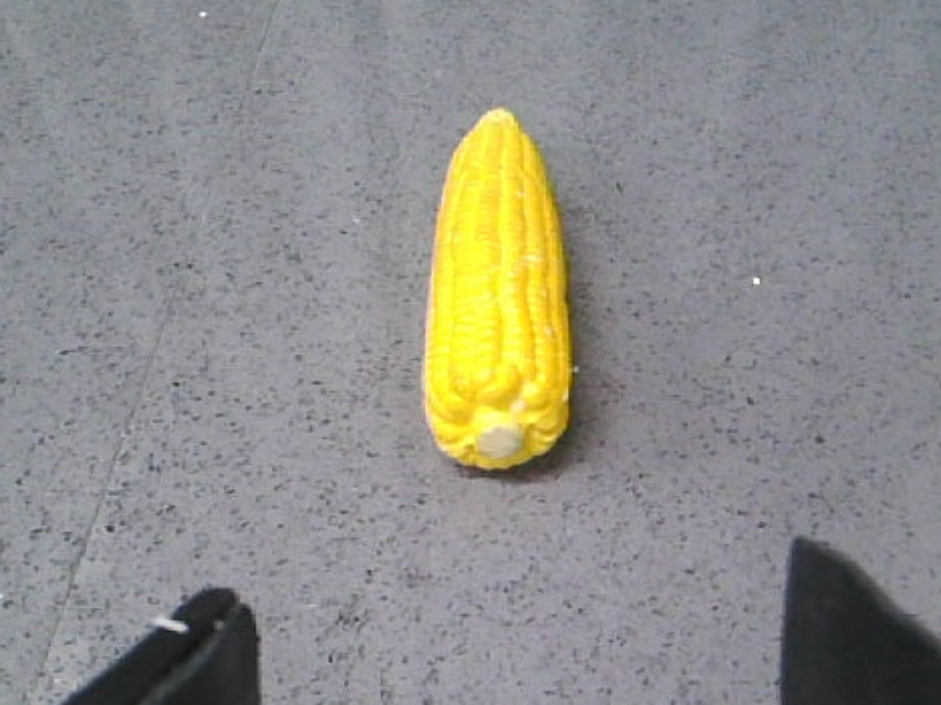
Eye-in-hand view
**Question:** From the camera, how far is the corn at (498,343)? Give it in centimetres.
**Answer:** roughly 29.9 centimetres

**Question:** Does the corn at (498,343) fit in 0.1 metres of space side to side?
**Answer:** yes

